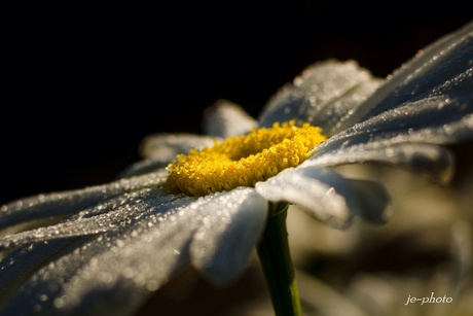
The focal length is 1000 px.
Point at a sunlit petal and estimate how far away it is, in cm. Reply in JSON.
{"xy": [324, 195], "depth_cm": 8.2}
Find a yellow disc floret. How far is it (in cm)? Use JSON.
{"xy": [242, 160], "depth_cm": 10.2}
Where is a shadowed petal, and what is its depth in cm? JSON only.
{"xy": [322, 96], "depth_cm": 12.4}
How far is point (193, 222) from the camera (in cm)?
8.7
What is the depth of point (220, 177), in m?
0.101
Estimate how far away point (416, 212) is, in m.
0.168
